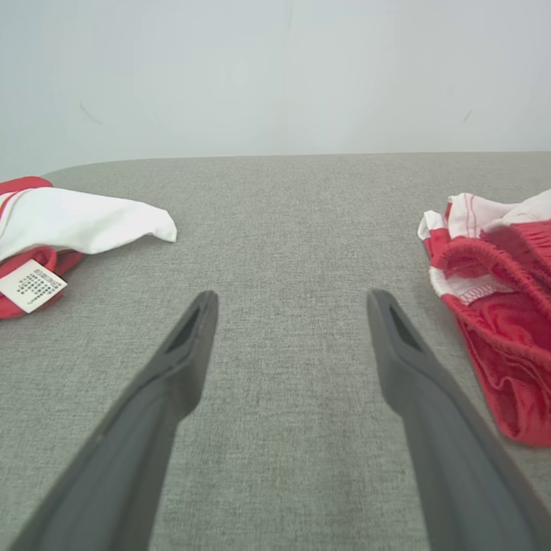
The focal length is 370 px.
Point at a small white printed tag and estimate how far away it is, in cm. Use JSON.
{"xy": [29, 285], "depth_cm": 22.0}
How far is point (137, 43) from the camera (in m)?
0.537
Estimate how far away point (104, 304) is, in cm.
23.1
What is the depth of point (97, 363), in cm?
19.9
